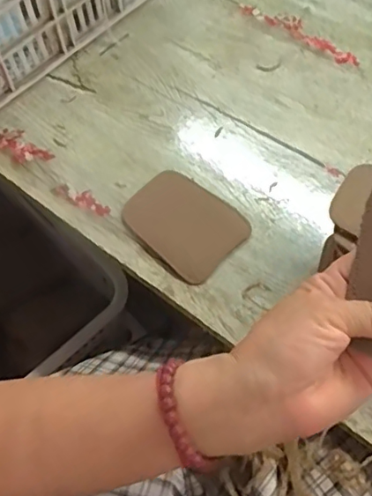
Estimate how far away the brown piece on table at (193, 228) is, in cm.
54.1
